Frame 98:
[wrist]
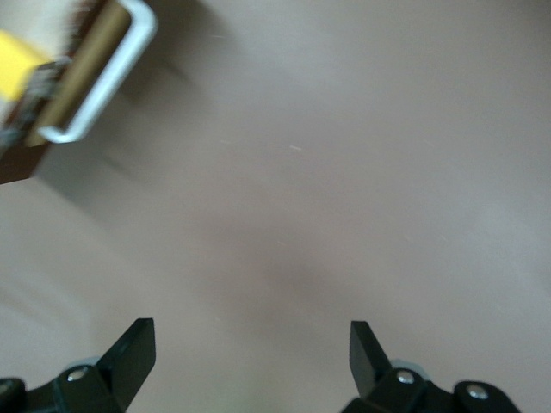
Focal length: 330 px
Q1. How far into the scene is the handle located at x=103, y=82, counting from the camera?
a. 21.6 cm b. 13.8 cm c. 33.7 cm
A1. c.

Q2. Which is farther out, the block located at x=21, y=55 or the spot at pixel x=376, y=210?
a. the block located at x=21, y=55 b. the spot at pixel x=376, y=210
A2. b.

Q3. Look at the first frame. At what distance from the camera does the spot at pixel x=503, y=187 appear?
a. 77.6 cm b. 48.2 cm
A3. b.

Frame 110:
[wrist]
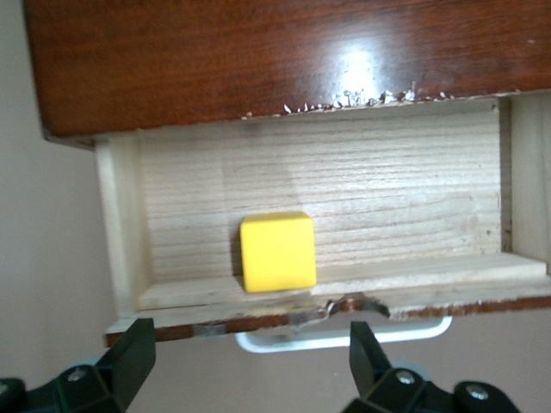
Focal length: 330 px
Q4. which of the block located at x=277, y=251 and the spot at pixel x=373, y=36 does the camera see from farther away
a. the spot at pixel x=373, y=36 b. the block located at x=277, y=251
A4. b.

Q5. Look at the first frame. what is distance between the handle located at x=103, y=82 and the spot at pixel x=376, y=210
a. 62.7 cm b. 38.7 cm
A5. b.

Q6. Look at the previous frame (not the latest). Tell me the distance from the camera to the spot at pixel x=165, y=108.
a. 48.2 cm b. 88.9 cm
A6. a.

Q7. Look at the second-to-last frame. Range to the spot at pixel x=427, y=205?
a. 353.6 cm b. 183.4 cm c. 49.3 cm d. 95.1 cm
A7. c.

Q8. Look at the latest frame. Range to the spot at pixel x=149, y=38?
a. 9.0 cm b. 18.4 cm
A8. b.

